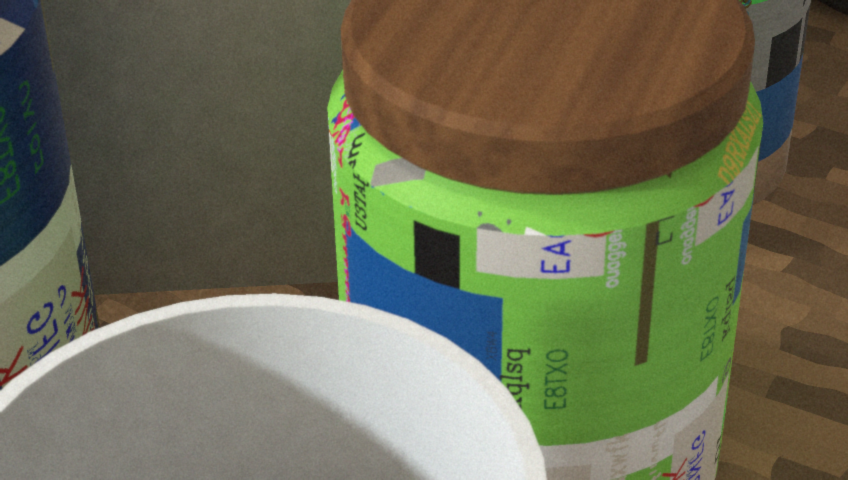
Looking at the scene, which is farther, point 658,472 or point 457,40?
point 658,472

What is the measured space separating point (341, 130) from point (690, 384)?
0.285ft

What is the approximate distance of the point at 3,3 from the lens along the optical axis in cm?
30.9

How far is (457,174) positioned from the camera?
0.298 metres

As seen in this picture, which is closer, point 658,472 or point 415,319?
point 415,319

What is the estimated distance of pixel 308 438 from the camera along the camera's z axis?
0.285 metres

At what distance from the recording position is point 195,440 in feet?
0.928

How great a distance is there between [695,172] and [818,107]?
214mm

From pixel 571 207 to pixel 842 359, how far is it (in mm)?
145

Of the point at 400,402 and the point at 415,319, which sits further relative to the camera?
the point at 415,319

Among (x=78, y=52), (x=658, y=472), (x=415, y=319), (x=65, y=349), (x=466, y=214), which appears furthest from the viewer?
(x=78, y=52)

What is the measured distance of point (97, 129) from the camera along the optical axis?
0.407 metres

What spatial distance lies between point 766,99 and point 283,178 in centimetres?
13.2

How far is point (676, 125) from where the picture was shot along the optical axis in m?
0.293

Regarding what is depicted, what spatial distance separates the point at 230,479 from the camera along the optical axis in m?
0.290

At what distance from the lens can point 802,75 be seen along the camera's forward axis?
519 mm

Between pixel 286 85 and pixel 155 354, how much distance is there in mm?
146

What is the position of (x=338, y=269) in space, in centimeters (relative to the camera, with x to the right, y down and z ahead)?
(-1.8, 0.6, 34.5)

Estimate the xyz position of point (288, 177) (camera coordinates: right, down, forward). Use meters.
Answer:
(-0.034, -0.016, 0.419)

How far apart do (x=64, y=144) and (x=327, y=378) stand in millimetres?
97

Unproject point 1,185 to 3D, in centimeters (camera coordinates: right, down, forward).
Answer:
(-8.0, -1.0, 31.3)

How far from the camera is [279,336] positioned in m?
0.271

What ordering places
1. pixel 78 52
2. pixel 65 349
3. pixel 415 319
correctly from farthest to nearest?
1. pixel 78 52
2. pixel 415 319
3. pixel 65 349
